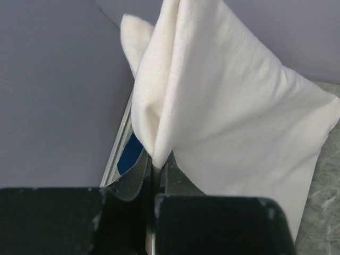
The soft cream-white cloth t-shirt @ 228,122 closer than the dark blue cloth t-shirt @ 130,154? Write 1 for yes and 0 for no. 1
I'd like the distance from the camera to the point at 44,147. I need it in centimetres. 31.1 centimetres
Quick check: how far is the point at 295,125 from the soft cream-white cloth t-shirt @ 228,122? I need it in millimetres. 97 millimetres
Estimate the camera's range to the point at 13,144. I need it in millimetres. 272 millimetres
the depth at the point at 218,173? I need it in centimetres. 19.0 centimetres
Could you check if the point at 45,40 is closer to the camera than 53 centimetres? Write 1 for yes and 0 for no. 1
